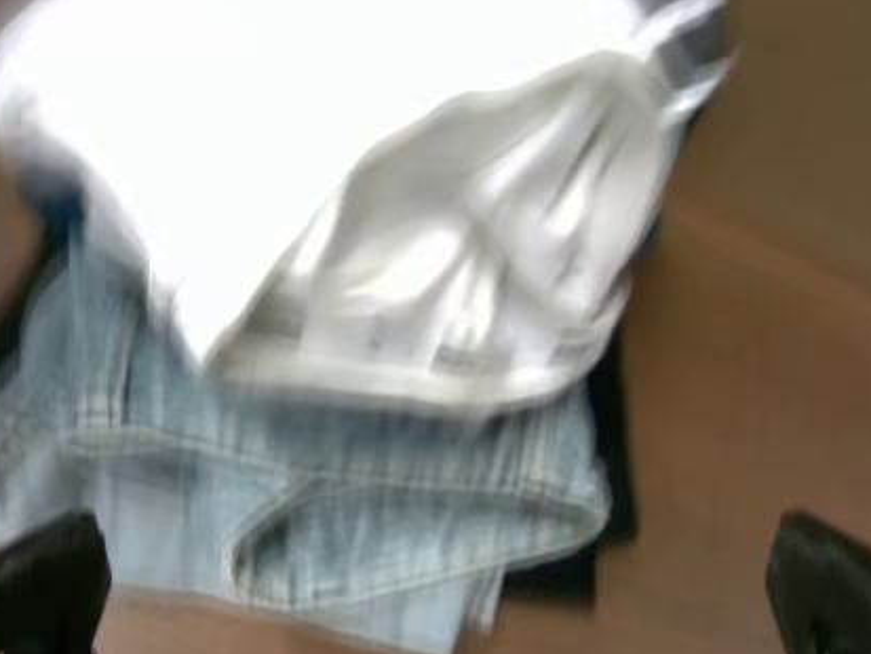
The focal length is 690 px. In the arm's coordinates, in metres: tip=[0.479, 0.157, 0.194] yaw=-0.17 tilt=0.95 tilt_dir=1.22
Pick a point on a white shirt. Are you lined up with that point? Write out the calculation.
White shirt: at (380, 155)
Spot straight below the gripper: (325, 609)
Error right in the image ~ -0.003 m
Error up in the image ~ 0.119 m
Image right, in the arm's axes = (cos(yaw), sin(yaw)) = (cos(-0.17), sin(-0.17)) = (0.986, -0.169)
Image up, in the arm's axes = (-sin(yaw), cos(yaw)) = (0.169, 0.986)
Move = error right * image right + error up * image up = -0.003 * (0.986, -0.169) + 0.119 * (0.169, 0.986) = (0.017, 0.118) m
Target = tip + move = (0.479, 0.157) + (0.017, 0.118) = (0.496, 0.275) m
Distance to move = sqrt(0.017**2 + 0.118**2) = 0.119 m
Lined up (within 0.02 m)? 0.119 >= 0.02, so no
